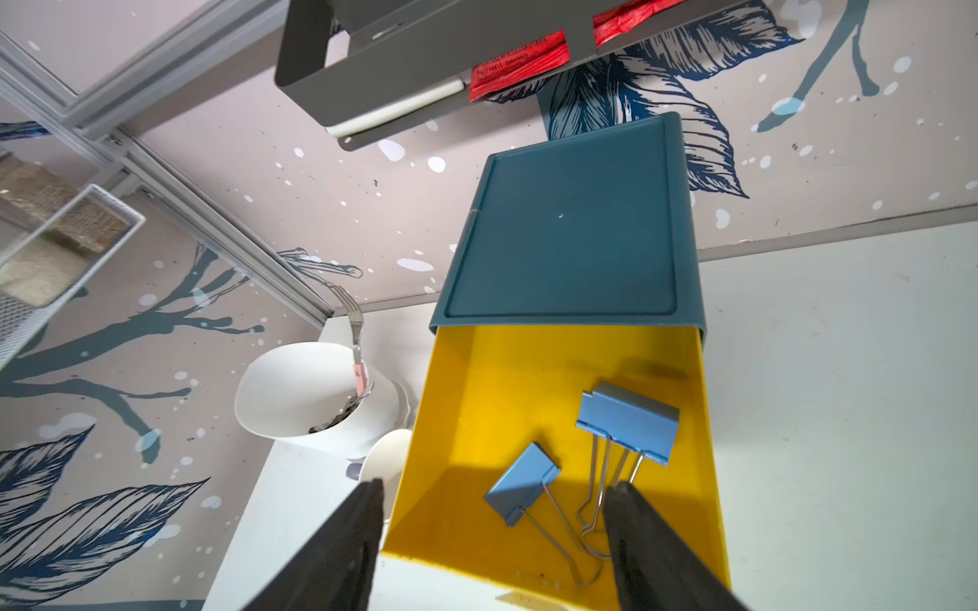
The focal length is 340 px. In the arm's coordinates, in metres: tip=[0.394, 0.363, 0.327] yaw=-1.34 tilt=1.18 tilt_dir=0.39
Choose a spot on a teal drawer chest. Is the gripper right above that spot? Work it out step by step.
Teal drawer chest: at (566, 227)
Going straight down, the gripper lands at: (586, 558)
Error right in the picture ≈ 0.030 m (measured parallel to the ground, though from here the point appears left of the landing spot)
Error up in the picture ≈ 0.193 m
Picture right, in the arm's axes = (cos(yaw), sin(yaw)) = (cos(-1.34), sin(-1.34)) = (0.229, -0.973)
Picture up, in the arm's axes = (-sin(yaw), cos(yaw)) = (0.973, 0.229)
Move = error right × picture right + error up × picture up = 0.030 × (0.229, -0.973) + 0.193 × (0.973, 0.229) = (0.195, 0.015) m
New position = tip + move = (0.394, 0.363) + (0.195, 0.015) = (0.589, 0.378) m
Length of the move = √(0.195² + 0.015²) = 0.196 m
Lined up (within 0.02 m)? 0.196 ≥ 0.02, so no
